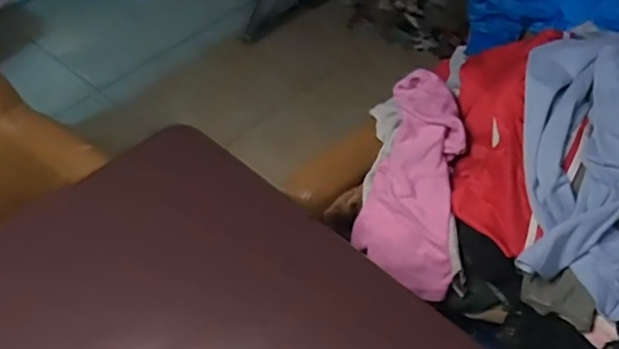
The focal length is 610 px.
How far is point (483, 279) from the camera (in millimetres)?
880

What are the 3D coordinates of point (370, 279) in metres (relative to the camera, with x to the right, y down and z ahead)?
(0.069, 0.117, 0.681)

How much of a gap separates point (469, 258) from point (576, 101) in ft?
0.896

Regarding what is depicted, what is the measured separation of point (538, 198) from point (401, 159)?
23.4cm

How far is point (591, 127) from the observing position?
2.710 feet

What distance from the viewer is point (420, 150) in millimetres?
969

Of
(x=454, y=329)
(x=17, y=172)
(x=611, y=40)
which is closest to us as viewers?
(x=454, y=329)

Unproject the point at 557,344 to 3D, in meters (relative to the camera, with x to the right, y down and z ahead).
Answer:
(0.353, 0.241, 0.824)

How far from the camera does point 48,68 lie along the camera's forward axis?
242.6cm

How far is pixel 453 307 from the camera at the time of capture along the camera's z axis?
93.6 centimetres

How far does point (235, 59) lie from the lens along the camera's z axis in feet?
7.819

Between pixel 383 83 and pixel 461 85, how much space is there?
4.006 ft

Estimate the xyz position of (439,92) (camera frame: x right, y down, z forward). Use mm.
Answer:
(213, -135, 994)

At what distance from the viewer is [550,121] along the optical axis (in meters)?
0.844

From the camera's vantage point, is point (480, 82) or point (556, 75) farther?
point (480, 82)

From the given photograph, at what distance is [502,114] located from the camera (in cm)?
90.4

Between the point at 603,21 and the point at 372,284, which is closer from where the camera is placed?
the point at 372,284

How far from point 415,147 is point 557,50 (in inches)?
10.23

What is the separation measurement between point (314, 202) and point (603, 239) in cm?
46.8

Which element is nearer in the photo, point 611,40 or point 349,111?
point 611,40

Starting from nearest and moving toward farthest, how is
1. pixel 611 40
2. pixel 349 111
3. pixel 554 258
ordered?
pixel 554 258 < pixel 611 40 < pixel 349 111

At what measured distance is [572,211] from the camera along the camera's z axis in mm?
803

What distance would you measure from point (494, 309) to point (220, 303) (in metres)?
0.447
